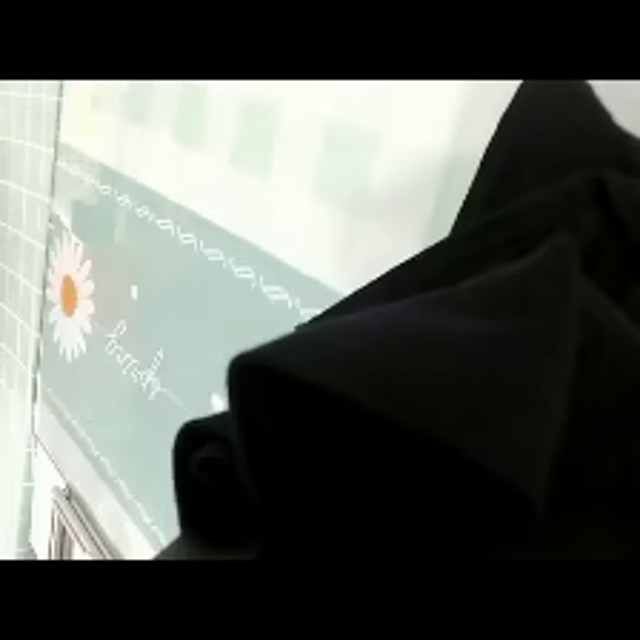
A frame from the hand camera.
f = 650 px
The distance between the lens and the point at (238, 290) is 43.1 cm.
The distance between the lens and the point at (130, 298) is 56.6 cm.
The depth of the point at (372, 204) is 32.9 cm.
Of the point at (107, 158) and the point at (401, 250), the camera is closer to the point at (401, 250).
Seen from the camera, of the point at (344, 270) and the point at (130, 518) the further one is the point at (130, 518).
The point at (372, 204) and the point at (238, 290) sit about 13.0 cm from each other.
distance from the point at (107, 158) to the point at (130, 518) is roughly 32.5 cm
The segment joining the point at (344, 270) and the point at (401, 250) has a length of 4.2 cm.
